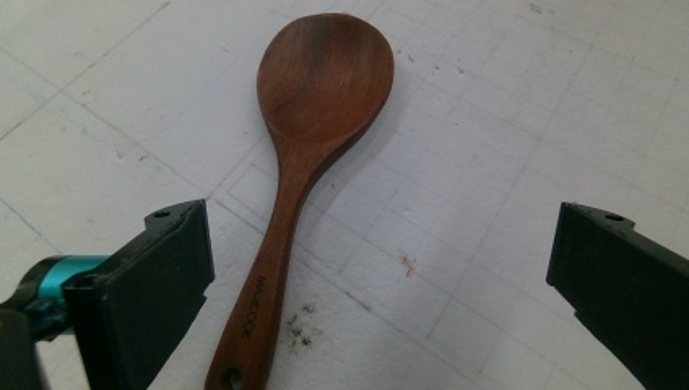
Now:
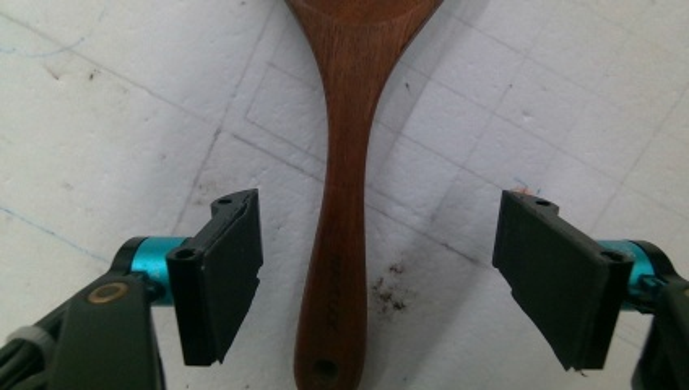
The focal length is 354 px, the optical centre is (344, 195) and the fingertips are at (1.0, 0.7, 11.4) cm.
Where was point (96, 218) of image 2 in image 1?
[100, 245]
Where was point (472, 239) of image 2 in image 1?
[367, 291]
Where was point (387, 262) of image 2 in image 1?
[302, 302]
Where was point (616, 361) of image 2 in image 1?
out of view
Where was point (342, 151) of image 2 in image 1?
[281, 208]
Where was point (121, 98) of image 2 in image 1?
[154, 172]
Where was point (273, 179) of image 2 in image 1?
[234, 232]
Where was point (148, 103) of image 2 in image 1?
[170, 176]
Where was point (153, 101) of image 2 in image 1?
[173, 176]
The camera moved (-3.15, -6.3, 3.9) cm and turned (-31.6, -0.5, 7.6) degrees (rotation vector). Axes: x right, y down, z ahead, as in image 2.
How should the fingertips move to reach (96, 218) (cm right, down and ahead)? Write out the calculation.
Same point in image 1: (100, 245)
Lens distortion: small
Without the rotation = (100, 245) rotated by (31.6, 0.5, -7.6) degrees = (87, 77)
Parallax in y = 77 - 218 = -141 px
Pixels from centre = 77 - 195 = -118 px
Depth = (focal length * move down - pixels from centre * move ahead) / parallax = (354 * (-6.3) - (-118) * 3.9) / (-141) = (-2230.2 - (-460.2)) / (-141) = -1770 / (-141) = 12.6 cm
Right of the camera = (x - centre x) * depth / focal length = (96 - 344) * 12.6 / 354 = -8.8 cm
Down from the camera = (y - centre y) * depth / focal length = (218 - 195) * 12.6 / 354 = 0.8 cm
Offset = (right, down, depth) - fingertips = (-8.8, 0.8, 12.6) - (1.0, 0.7, 11.4) = (-9.8, 0.1, 1.2) cm
Between the fingers? no
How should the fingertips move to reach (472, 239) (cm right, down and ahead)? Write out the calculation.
Same point in image 1: (367, 291)
Lens distortion: small
Without the rotation = (367, 291) rotated by (31.6, 0.5, -7.6) degrees = (370, 87)
Parallax in y = 87 - 239 = -152 px
Pixels from centre = 87 - 195 = -108 px
Depth = (focal length * move down - pixels from centre * move ahead) / parallax = (354 * (-6.3) - (-108) * 3.9) / (-152) = (-2230.2 - (-421.2)) / (-152) = -1809 / (-152) = 11.9 cm
Right of the camera = (x - centre x) * depth / focal length = (472 - 344) * 11.9 / 354 = 4.3 cm
Down from the camera = (y - centre y) * depth / focal length = (239 - 195) * 11.9 / 354 = 1.5 cm
Offset = (right, down, depth) - fingertips = (4.3, 1.5, 11.9) - (1.0, 0.7, 11.4) = (3.3, 0.8, 0.5) cm
Between the fingers? maybe
